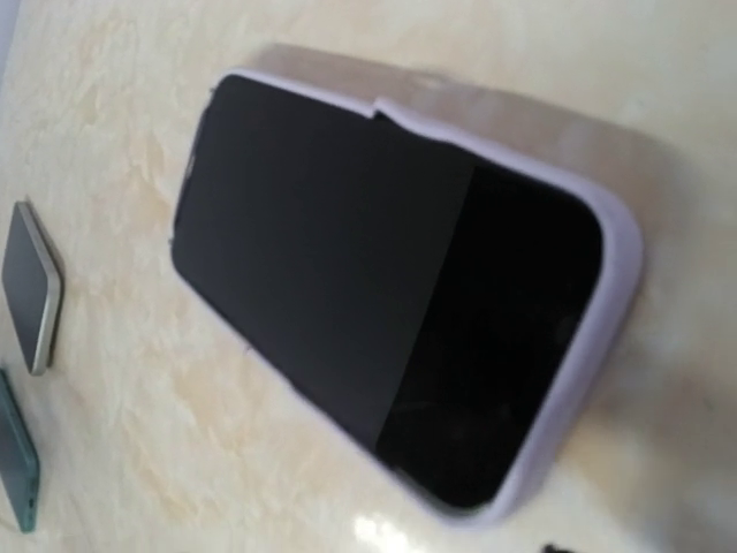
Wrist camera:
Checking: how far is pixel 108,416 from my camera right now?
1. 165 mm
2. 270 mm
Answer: 2
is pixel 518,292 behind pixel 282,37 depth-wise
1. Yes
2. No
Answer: 2
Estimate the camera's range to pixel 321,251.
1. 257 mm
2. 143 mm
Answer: 2
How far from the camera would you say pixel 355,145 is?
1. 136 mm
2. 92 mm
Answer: 1
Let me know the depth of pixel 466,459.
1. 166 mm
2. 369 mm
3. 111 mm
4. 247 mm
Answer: 3
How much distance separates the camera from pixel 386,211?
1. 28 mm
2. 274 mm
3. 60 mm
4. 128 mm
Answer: 4
